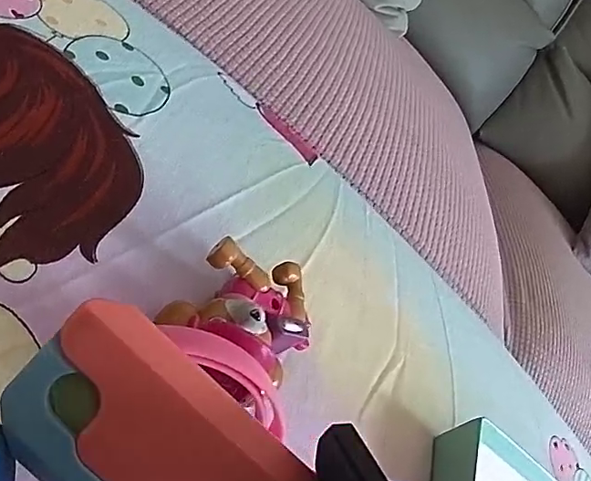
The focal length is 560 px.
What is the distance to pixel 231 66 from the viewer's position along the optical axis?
37.4 cm

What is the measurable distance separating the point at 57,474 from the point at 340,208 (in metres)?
0.26

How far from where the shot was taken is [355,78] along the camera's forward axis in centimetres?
50.3

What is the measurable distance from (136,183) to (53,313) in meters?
0.07

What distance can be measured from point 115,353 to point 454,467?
0.688 feet

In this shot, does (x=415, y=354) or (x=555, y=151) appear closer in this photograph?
(x=415, y=354)

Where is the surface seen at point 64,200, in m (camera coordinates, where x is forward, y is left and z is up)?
(0.194, 0.084, 0.016)

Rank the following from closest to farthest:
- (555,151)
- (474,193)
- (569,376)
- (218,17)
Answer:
(218,17)
(569,376)
(474,193)
(555,151)

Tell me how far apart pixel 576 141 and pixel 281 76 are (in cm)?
70.8

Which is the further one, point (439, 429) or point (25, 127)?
point (439, 429)

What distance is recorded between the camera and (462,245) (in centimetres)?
48.7

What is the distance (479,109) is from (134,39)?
75.9cm

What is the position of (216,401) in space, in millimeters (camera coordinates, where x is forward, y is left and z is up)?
(109, 15, -32)

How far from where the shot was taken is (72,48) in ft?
0.81

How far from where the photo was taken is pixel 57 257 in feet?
0.59

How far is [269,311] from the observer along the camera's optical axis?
0.683ft

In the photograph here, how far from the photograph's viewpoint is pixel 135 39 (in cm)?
29.2

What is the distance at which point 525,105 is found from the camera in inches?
36.00

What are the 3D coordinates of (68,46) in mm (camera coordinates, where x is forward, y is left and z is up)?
(245, 105, 97)

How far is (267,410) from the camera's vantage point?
0.16 m

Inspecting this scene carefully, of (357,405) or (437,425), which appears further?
(437,425)

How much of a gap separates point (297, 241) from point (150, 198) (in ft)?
0.28

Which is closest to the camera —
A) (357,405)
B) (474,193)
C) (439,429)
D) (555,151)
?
(357,405)
